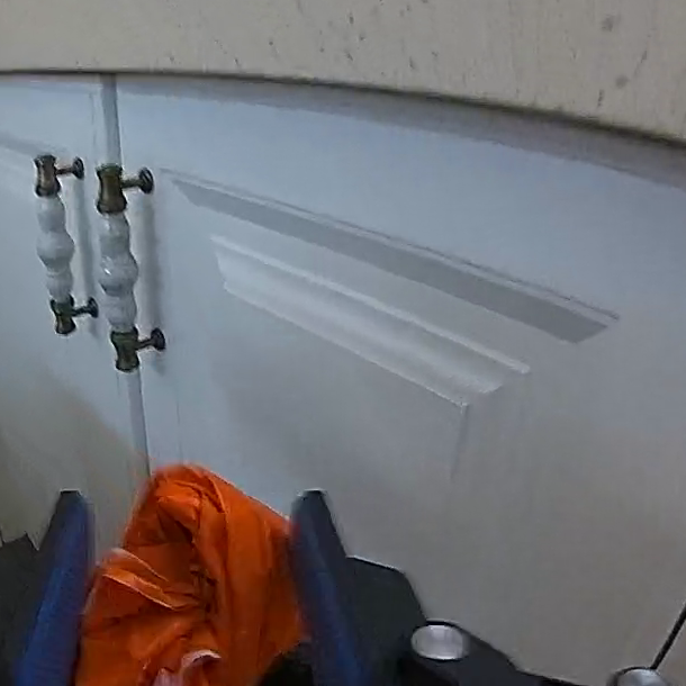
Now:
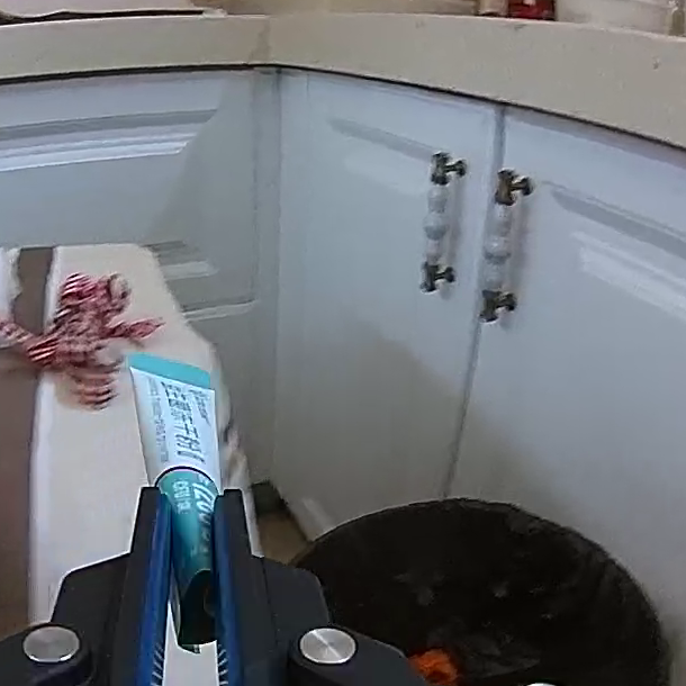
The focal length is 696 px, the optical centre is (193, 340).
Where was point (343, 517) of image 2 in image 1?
hidden
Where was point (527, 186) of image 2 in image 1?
[146, 180]
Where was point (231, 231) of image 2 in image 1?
out of view
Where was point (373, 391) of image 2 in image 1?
[70, 447]
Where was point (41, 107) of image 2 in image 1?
out of view
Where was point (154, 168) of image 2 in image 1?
out of view
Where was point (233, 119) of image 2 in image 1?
out of view
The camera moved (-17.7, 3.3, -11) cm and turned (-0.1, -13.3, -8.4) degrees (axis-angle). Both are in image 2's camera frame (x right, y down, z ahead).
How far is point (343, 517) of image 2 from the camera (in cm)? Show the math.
Match in image 1: hidden, so can't triangulate
Depth by eye ≈ 86.7 cm
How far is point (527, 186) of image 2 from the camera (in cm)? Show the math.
Match in image 1: (146, 180)
Lens distortion: too large to triangulate
Depth by eye ≈ 46.6 cm
